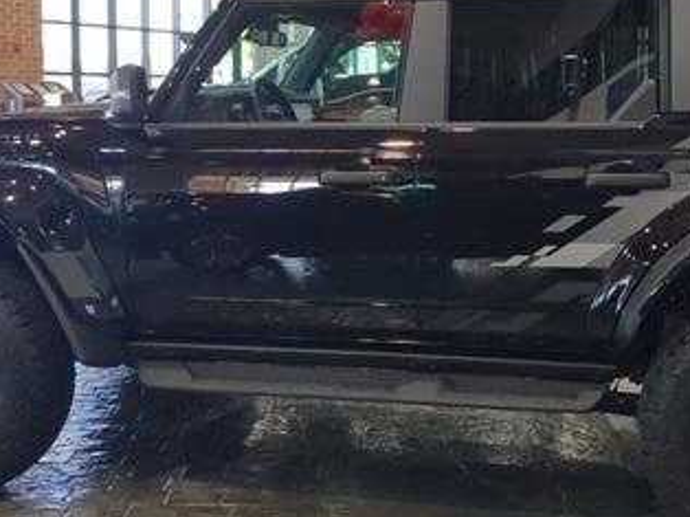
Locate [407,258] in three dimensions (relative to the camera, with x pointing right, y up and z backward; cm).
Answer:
(18, 0, -339)

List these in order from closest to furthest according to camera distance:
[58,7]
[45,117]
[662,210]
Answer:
[662,210] < [45,117] < [58,7]

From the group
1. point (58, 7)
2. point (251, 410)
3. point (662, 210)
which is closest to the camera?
point (662, 210)

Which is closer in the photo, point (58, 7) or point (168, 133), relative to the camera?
point (168, 133)

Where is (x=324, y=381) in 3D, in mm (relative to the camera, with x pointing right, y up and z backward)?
(-61, -369, -3524)

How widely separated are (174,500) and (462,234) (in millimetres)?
1329

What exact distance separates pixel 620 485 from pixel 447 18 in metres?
1.70

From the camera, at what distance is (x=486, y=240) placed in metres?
3.31

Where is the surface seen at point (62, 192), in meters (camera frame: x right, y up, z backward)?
(-0.87, 0.21, -3.62)

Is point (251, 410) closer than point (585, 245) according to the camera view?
No

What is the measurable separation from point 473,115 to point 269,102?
665 mm

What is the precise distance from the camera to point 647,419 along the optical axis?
3186mm

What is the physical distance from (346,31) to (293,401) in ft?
6.40

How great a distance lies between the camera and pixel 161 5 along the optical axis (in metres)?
18.8

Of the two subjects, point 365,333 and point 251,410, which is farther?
point 251,410

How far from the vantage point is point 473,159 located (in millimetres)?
3286

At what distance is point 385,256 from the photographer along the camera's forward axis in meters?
3.40

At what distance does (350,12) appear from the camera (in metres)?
3.51

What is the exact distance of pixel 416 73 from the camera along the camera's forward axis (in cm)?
340

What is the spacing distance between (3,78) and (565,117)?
1307cm

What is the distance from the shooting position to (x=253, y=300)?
3.55 meters

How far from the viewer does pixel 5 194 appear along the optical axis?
11.9 feet

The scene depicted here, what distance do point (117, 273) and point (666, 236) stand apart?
1668 millimetres
